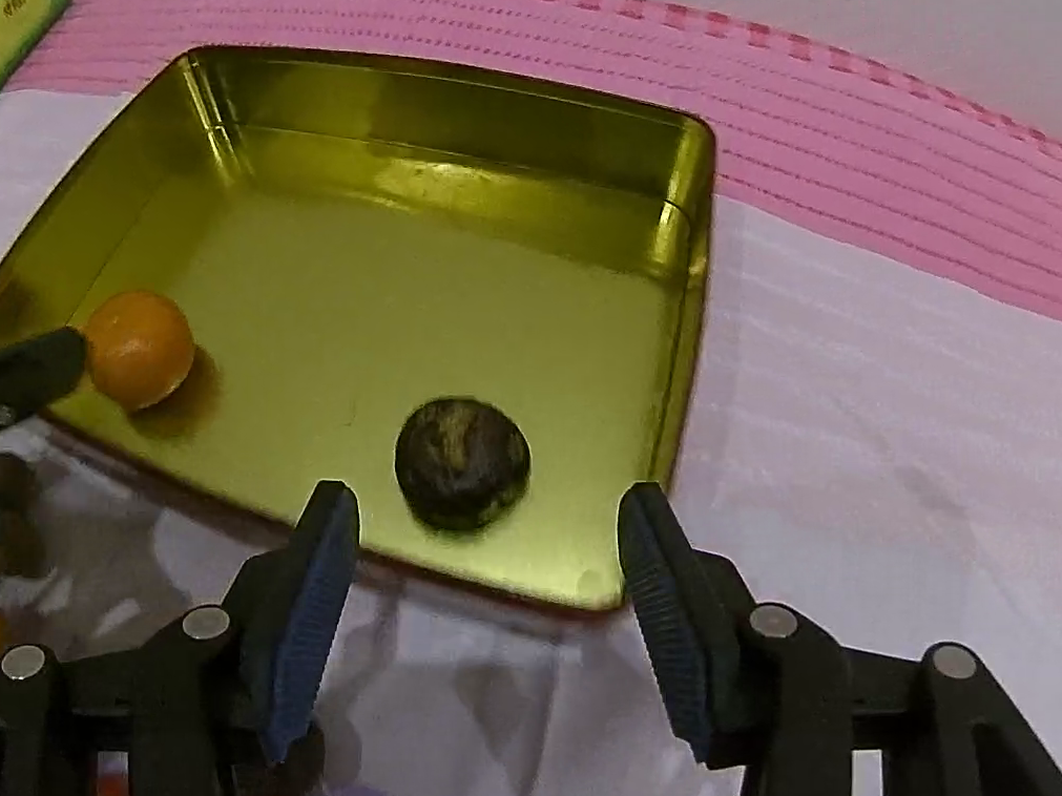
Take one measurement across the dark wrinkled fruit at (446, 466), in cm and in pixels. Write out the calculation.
Physical size ~ 3.9 cm
Endpoints: (394, 466), (531, 466)
Size in pixels = 531 - 394 = 137 px
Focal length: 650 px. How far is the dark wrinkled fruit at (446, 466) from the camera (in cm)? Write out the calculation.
Depth = focal length * physical size / size in pixels = 650 * 3.9 / 137 = 18.5 cm
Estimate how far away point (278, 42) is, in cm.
33.8
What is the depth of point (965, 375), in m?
0.213
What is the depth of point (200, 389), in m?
0.217
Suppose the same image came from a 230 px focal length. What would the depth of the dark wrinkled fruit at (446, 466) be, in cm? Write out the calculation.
Depth = focal length * physical size / size in pixels = 230 * 3.9 / 137 = 6.5 cm
